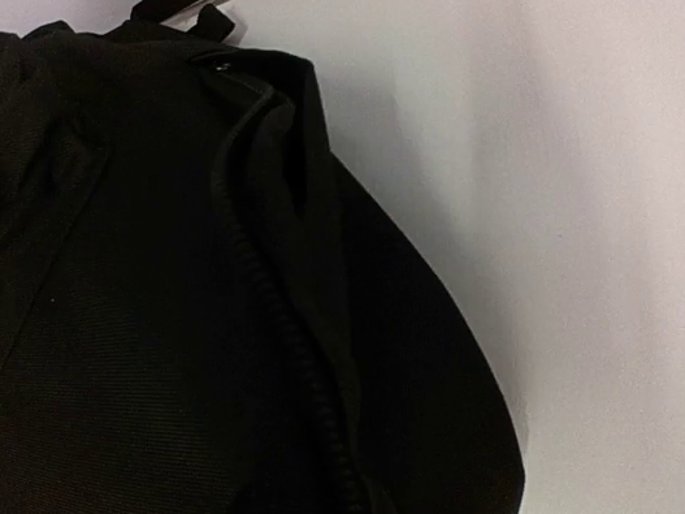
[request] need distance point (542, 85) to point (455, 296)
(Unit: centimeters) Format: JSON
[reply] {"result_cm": 10.5}
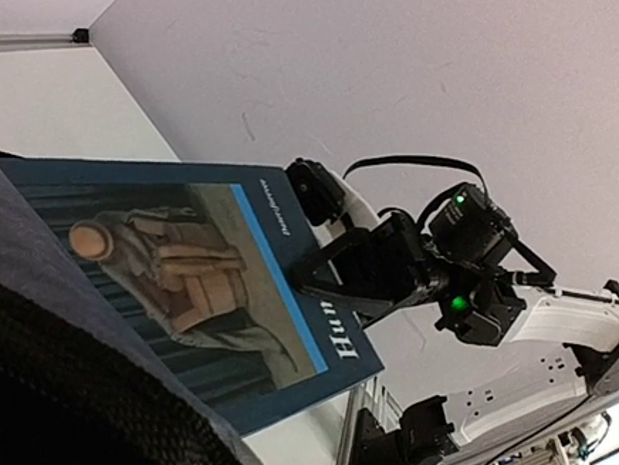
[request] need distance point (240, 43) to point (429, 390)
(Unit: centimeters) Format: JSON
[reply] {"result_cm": 66.7}
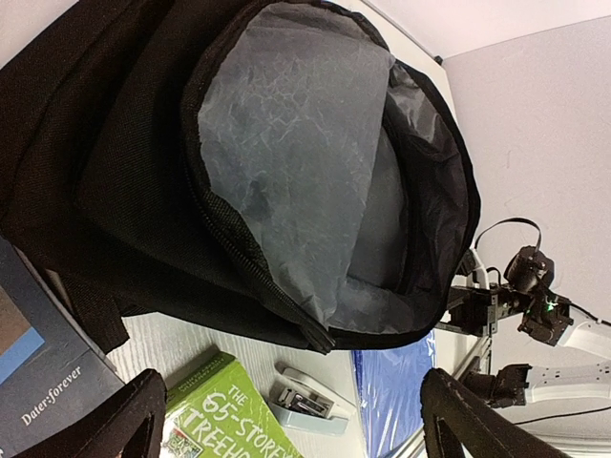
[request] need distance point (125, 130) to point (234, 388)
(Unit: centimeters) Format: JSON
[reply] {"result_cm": 18.0}
